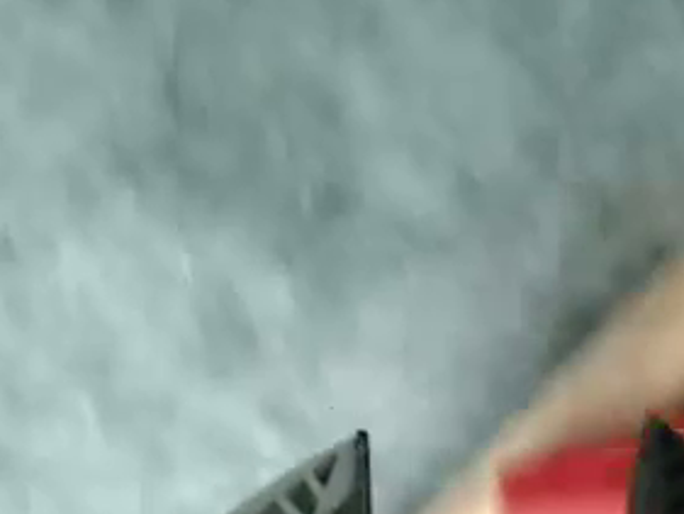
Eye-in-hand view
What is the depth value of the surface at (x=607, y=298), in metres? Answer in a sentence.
The distance from the camera to the surface at (x=607, y=298) is 0.133 m.
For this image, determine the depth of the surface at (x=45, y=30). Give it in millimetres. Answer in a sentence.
From the viewpoint of this photo, the surface at (x=45, y=30) is 117 mm away.
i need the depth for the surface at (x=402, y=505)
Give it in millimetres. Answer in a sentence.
The surface at (x=402, y=505) has a depth from the camera of 151 mm.
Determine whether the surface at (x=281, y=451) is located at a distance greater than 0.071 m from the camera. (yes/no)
Yes.
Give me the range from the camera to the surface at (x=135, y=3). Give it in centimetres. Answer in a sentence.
The camera sees the surface at (x=135, y=3) at a depth of 11.6 cm.
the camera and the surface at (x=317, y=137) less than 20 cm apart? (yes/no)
Yes.
